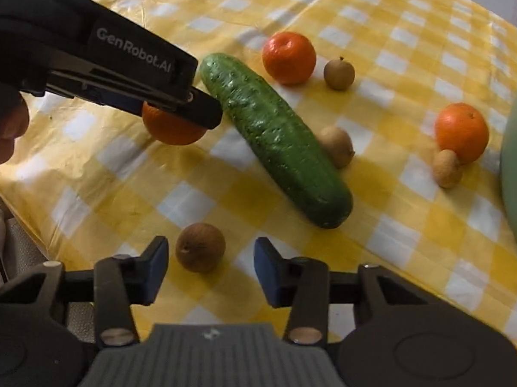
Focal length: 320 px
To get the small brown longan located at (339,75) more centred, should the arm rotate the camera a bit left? No.
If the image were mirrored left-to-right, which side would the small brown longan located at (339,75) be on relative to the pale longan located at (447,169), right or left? Right.
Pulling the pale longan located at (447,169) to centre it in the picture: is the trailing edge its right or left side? Right.
